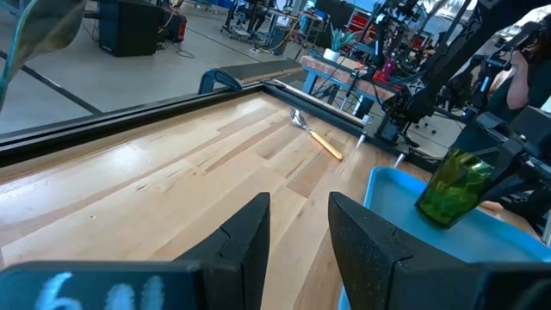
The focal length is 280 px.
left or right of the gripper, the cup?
For the cup, it's right.
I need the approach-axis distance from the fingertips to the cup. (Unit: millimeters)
I'd say 289 mm.
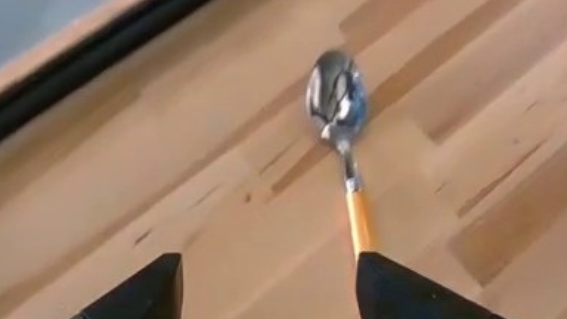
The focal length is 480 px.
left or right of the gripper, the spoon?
For the spoon, it's right.
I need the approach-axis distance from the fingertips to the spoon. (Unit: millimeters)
I'd say 237 mm.
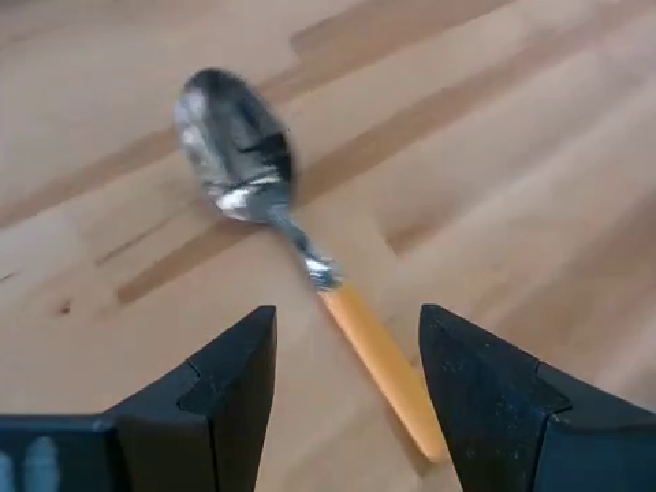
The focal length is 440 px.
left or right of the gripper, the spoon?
For the spoon, it's left.
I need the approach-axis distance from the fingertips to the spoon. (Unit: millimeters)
I'd say 77 mm.
